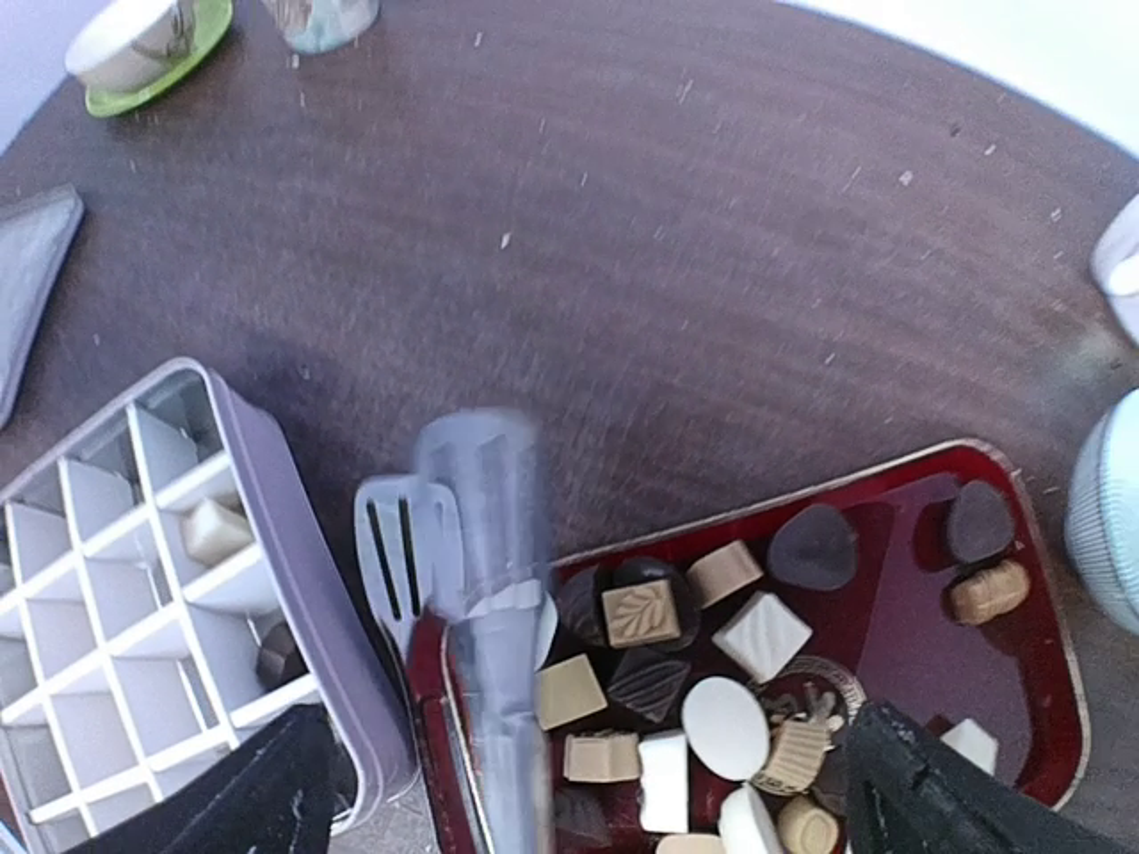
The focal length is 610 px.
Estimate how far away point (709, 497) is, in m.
0.233
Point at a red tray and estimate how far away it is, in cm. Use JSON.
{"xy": [1006, 675], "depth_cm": 19.4}
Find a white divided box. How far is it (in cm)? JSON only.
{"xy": [129, 639], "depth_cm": 17.0}
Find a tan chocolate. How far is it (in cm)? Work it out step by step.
Pixel: (643, 609)
Edges: (605, 621), (675, 607)
Apparent size = sqrt((675 - 605)^2 + (621 - 607)^2) = 71 px
Real size: about 2.3 cm
Depth = focal length * real size / apparent size = 610 * 2.3 / 71 = 19.8 cm
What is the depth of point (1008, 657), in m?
0.196
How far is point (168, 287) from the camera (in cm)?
28.5
